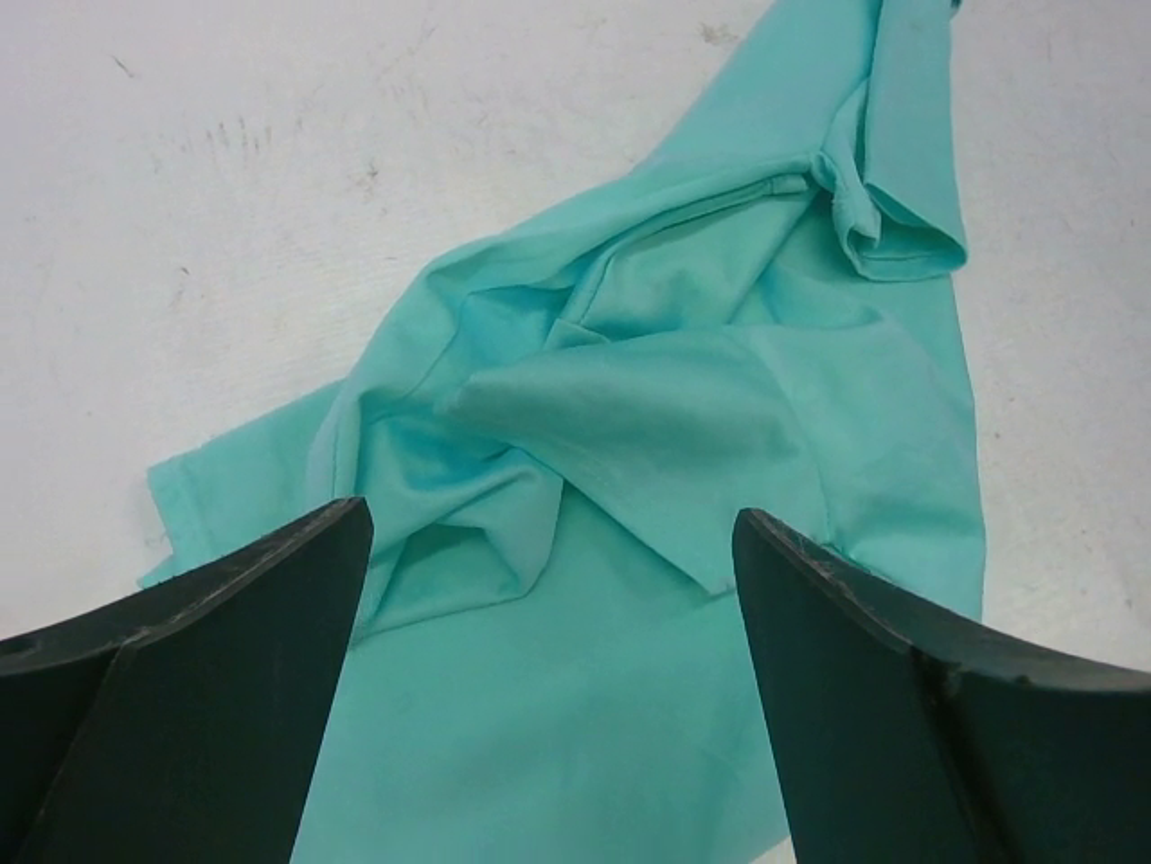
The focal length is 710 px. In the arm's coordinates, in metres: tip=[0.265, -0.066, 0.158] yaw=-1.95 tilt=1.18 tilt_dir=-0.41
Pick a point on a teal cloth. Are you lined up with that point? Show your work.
Teal cloth: pixel (716, 333)
Where the gripper would land if lowered vertically: (535, 585)
Error right in the picture ≈ 0.073 m
Error up in the picture ≈ 0.101 m
Picture right, in the arm's axes = (cos(yaw), sin(yaw)) = (cos(-1.95), sin(-1.95)) = (-0.370, -0.929)
Picture up, in the arm's axes = (-sin(yaw), cos(yaw)) = (0.929, -0.370)
Move = error right × picture right + error up × picture up = 0.073 × (-0.370, -0.929) + 0.101 × (0.929, -0.370) = (0.067, -0.105) m
New position = tip + move = (0.265, -0.066) + (0.067, -0.105) = (0.332, -0.171) m
Distance to move = √(0.067² + (-0.105)²) = 0.125 m
Lined up (within 0.02 m)? 0.125 ≥ 0.02, so no
